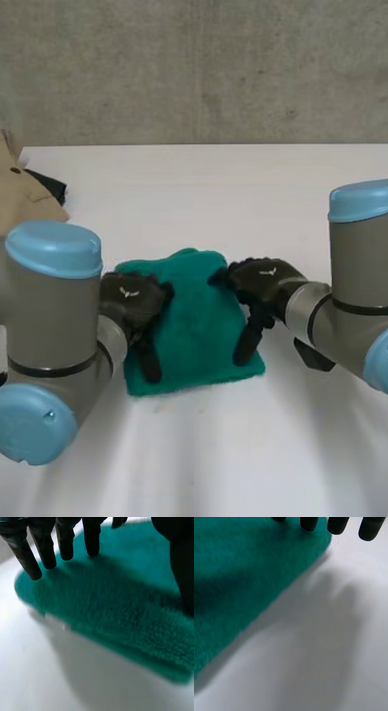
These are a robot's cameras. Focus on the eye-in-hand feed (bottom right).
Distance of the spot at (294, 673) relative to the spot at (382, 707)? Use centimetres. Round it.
Roughly 5 cm.
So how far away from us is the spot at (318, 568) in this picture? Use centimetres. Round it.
Roughly 22 cm.
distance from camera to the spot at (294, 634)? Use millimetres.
Roughly 144 mm.
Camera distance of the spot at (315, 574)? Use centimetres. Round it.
Roughly 21 cm.
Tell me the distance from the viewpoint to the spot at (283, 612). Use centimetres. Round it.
Roughly 16 cm.
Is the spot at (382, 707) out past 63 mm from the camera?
Yes.
